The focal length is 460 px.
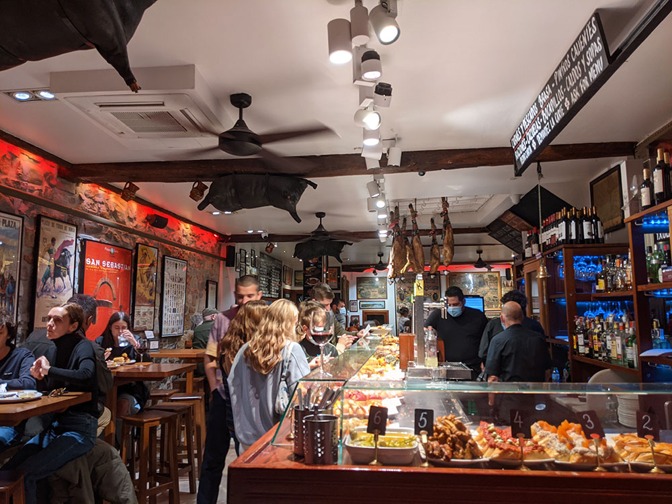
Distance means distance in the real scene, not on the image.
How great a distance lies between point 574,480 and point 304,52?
115 inches

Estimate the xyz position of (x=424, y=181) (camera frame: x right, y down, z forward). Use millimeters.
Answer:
(1249, -993, 6512)

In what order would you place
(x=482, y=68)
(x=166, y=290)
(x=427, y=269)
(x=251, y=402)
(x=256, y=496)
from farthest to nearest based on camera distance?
1. (x=427, y=269)
2. (x=166, y=290)
3. (x=482, y=68)
4. (x=251, y=402)
5. (x=256, y=496)

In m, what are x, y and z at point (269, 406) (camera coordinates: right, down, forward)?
(-0.40, 0.93, 2.78)

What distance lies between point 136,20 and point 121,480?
131 inches

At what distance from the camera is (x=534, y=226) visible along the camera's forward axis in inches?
297

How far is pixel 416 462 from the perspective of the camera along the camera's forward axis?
180cm

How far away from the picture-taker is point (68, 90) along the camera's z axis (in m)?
3.43

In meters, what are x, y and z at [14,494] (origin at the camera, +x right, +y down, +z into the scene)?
(-1.91, 1.44, 2.73)

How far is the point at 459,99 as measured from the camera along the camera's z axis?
156 inches

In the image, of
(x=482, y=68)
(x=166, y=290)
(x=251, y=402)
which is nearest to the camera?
(x=251, y=402)

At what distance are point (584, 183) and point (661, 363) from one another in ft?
12.2

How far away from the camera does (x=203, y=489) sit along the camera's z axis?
10.7 feet

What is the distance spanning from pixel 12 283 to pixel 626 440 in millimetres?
5368

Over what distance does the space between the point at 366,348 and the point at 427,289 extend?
449 inches

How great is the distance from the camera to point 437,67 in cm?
344

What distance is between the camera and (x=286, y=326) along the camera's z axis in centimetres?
295

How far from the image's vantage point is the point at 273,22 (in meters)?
2.89

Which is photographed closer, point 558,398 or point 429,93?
point 558,398

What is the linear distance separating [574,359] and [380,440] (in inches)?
175

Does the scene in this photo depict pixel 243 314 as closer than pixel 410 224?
Yes

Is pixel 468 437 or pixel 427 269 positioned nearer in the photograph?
pixel 468 437

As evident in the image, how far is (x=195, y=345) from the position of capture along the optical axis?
739cm
